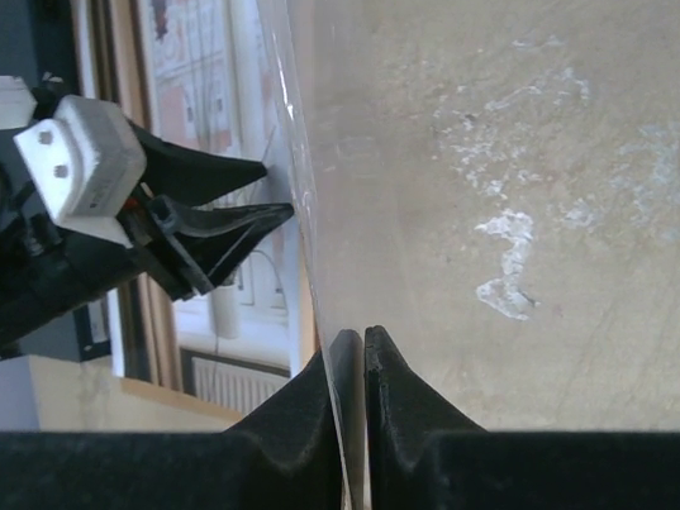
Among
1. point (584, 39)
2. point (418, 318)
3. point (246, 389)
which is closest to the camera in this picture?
point (584, 39)

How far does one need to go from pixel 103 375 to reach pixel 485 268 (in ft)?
1.679

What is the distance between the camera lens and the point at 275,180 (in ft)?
1.348

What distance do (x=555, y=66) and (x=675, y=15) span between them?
0.179 feet

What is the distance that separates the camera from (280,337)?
16.63 inches

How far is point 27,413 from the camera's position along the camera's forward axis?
2.732ft

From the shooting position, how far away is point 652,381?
0.255m

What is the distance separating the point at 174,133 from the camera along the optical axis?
49.2 cm

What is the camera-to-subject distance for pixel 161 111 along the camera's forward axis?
1.641 feet

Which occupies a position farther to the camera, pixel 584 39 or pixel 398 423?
pixel 584 39

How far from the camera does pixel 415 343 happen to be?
34.4 centimetres

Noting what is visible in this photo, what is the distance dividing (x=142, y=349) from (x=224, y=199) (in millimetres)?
218

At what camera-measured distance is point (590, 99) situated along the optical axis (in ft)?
0.863

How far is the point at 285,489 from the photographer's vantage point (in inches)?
1.66

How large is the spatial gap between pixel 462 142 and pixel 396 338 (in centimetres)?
12.9

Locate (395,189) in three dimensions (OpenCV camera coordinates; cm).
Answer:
(3.5, -4.1, 34.3)

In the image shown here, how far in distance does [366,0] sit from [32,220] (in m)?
0.235

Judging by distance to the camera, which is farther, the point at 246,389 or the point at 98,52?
the point at 98,52

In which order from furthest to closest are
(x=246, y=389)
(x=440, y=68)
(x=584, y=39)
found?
(x=246, y=389)
(x=440, y=68)
(x=584, y=39)

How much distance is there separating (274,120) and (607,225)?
0.244 metres

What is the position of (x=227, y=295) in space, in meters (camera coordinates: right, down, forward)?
(-0.094, 0.034, 0.462)

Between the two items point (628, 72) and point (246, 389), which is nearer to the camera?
point (628, 72)

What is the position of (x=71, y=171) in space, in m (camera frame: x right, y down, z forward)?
(-0.115, -0.035, 0.241)
